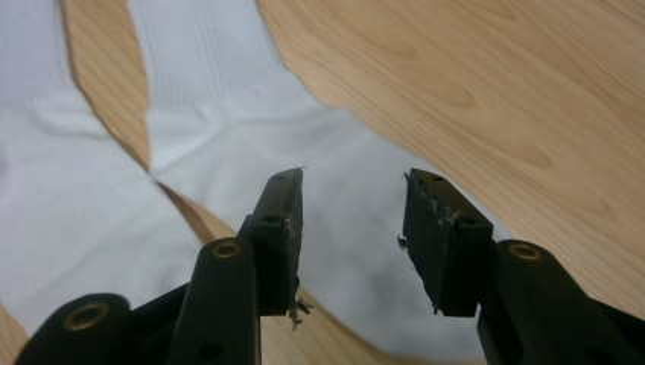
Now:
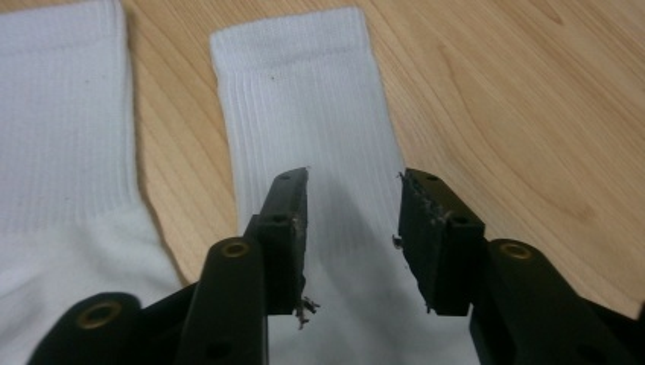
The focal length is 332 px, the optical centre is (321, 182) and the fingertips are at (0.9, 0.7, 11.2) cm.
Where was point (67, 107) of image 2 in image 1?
[10, 31]
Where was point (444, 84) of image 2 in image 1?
out of view
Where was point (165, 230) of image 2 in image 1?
[96, 105]
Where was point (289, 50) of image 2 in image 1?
out of view
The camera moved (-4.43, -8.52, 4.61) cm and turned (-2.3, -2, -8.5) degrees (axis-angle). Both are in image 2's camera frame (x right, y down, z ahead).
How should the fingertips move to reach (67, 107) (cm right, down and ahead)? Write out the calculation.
Match in image 1: (10, 31)
Lens distortion: small
Without the rotation = (10, 31) rotated by (2.3, 2, 8.5) degrees = (51, -24)
Disparity in y = -24 − 107 = -131 px
Pixels from centre = -24 − 182 = -206 px
Depth = (focal length × move down − pixels from centre × move ahead) ÷ disparity = (332 × (-8.52) − (-206) × 4.61) ÷ (-131) = (-2828.64 − (-949.66)) ÷ (-131) = -1878.98 ÷ (-131) = 14.3 cm
Right of the camera ≈ -11.1 cm
Down from the camera ≈ -3.3 cm
Offset = (right, down, depth) − fingertips = (-11.1, -3.3, 14.3) − (0.9, 0.7, 11.2) = (-12.0, -4.0, 3.1) cm
Would the fingertips close on that exact spot? no
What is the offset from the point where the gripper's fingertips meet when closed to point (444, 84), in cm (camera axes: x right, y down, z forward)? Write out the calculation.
Match in image 1: out of view, so can't triangulate
Estimated depth ≈ 15.3 cm
Right of the camera = (x − centre x) × depth ÷ focal length = (444 − 321) × 15.3 ÷ 332 = 5.7 cm
Down from the camera = (y − centre y) × depth ÷ focal length = (84 − 182) × 15.3 ÷ 332 = -4.5 cm
Offset = (right, down, depth) − fingertips = (5.7, -4.5, 15.3) − (0.9, 0.7, 11.2) = (4.8, -5.2, 4.1) cm
Would the fingertips close on that exact spot? no
